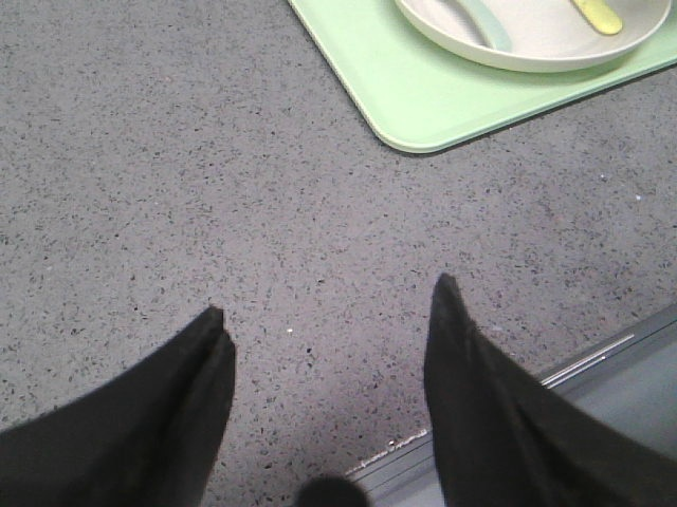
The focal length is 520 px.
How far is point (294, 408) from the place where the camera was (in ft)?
0.86

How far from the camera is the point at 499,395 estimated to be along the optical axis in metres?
0.08

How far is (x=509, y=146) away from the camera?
0.35 meters

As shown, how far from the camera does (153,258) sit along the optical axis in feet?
1.01

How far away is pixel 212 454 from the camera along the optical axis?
10.3cm

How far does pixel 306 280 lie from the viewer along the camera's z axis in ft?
0.98

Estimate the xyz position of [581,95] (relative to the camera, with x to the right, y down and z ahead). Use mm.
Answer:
(173, -96, 374)

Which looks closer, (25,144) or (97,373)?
(97,373)

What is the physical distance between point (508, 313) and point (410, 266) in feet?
0.20

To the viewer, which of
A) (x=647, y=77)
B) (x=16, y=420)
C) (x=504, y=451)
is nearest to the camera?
(x=504, y=451)

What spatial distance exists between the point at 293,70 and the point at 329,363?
0.746ft

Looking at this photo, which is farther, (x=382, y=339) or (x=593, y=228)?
(x=593, y=228)

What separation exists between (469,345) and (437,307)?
20 mm

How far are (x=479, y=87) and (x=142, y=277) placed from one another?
26.6cm

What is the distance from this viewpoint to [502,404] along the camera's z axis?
8.2cm

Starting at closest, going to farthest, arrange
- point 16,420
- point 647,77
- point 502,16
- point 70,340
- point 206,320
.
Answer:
point 206,320 < point 16,420 < point 70,340 < point 647,77 < point 502,16

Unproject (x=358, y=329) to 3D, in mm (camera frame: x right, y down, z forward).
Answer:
(10, 54, 285)

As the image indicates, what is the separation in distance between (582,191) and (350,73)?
18.2cm

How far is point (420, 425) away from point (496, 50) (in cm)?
27.2

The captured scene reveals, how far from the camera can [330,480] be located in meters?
0.09

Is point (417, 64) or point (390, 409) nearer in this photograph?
point (390, 409)

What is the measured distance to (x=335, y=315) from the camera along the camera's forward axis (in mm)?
289

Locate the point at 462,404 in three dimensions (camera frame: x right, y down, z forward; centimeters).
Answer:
(2.3, 3.3, 9.8)
